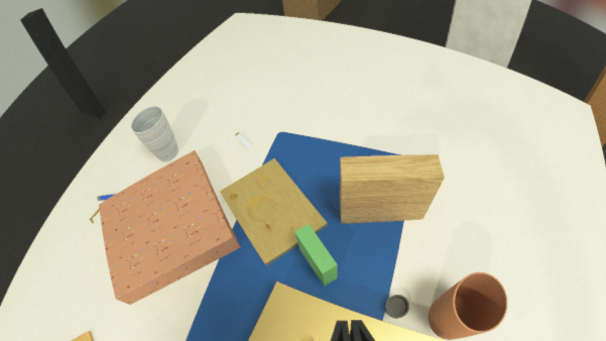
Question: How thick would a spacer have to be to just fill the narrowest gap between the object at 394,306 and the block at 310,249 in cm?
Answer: 7.3 cm

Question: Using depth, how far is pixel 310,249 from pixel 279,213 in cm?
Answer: 10.7 cm

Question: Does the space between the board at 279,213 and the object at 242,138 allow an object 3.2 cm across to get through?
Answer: yep

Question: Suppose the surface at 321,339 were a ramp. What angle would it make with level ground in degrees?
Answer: 0°

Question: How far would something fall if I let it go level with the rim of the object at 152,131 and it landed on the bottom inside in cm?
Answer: 9.4 cm

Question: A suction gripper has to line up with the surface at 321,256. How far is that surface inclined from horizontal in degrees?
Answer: 0°

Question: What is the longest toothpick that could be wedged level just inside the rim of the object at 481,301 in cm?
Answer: 6.3 cm

